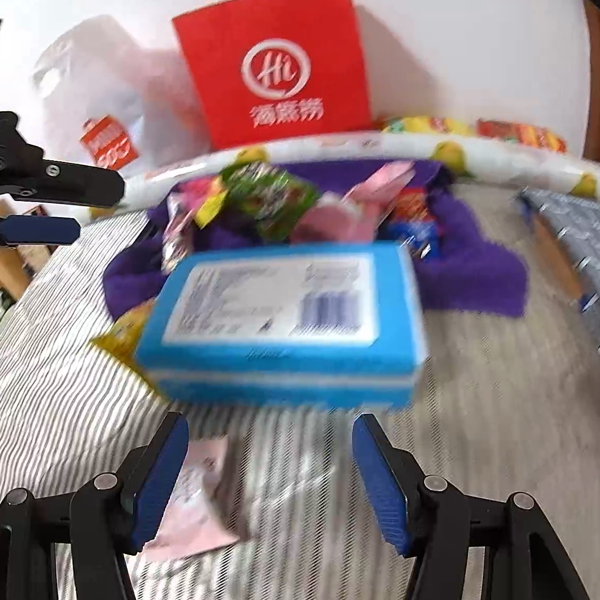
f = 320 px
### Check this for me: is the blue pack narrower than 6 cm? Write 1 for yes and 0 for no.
0

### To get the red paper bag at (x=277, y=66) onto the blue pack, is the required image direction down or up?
Down.

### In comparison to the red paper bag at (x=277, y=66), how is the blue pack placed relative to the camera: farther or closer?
Closer.

